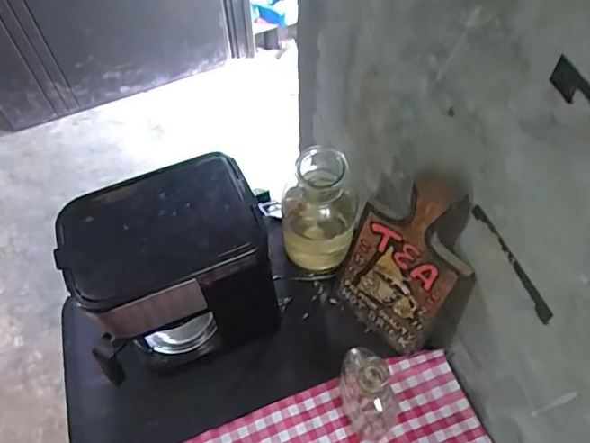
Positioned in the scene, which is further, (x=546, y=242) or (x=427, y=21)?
(x=427, y=21)

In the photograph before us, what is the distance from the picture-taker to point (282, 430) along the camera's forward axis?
0.647m

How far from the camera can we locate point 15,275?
153.5cm

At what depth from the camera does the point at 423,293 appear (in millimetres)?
606

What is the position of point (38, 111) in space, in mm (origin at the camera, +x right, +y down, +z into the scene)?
(-919, -394, 1828)

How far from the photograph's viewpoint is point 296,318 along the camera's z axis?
0.733 metres

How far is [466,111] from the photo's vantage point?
47.2 centimetres

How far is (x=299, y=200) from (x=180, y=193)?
22.5cm

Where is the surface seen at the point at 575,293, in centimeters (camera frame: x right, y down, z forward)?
(22.1, 5.7, 40.3)

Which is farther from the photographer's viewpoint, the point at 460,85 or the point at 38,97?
the point at 38,97

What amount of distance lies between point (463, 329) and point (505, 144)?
283mm

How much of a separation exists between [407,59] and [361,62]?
0.125 metres

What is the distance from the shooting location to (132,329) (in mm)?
519

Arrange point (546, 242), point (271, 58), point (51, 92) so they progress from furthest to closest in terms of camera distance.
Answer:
point (271, 58), point (51, 92), point (546, 242)

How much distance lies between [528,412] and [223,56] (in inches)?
76.39

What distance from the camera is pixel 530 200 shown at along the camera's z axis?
1.397ft

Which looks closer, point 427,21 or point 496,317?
point 427,21

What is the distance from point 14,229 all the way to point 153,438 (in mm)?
1244

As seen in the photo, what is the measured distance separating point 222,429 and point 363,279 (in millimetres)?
261

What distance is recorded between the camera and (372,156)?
0.753 meters

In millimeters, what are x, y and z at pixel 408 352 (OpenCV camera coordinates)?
(153, 176, 686)

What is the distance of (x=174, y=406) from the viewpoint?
0.663 meters

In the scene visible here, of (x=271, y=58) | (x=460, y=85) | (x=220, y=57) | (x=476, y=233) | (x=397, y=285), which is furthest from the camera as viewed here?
(x=271, y=58)
